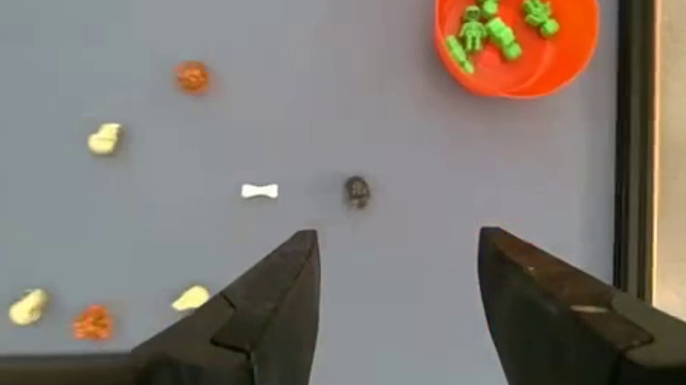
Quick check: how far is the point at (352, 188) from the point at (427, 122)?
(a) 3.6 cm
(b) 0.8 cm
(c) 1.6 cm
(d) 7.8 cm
d
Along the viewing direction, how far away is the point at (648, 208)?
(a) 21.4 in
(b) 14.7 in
b
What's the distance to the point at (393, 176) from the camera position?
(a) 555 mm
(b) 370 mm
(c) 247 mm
b
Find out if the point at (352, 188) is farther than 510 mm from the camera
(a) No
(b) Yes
a
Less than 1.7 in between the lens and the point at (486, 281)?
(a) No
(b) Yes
a
